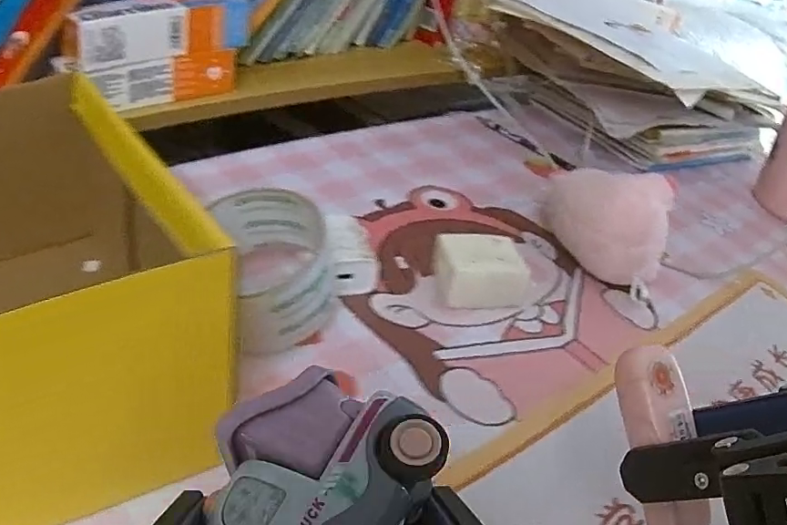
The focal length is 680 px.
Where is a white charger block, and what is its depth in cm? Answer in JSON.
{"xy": [479, 267], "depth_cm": 40.2}
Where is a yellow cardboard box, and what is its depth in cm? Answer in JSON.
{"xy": [24, 275], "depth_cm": 39.8}
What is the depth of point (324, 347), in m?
0.38
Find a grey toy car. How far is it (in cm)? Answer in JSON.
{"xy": [321, 493], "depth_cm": 12.6}
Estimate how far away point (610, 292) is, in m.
0.45
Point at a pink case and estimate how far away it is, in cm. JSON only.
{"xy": [650, 391], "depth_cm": 20.9}
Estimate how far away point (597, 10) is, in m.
0.65
